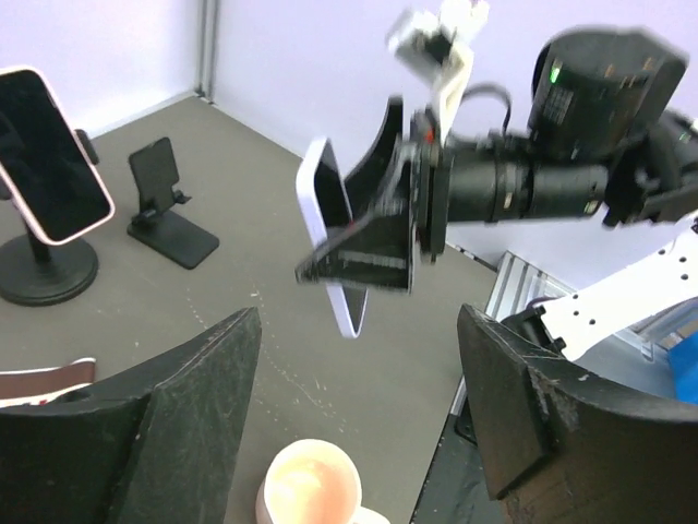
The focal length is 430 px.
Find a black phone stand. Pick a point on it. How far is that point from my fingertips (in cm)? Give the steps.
Where the fingertips would meet: at (357, 317), depth ≈ 14.9 cm
Black phone stand: at (164, 229), depth ≈ 61.5 cm
Ahead = object depth − fingertip depth = 61.5 − 14.9 = 46.6 cm
Right of the fingertips ≈ -27.7 cm
Down from the fingertips ≈ -6.7 cm
Straight-line distance = √(ahead² + right² + down²) = √(46.6² + (-27.7)² + (-6.7)²) = 54.6 cm
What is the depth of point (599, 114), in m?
0.227
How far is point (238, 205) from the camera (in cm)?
70.2
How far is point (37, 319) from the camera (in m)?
0.485
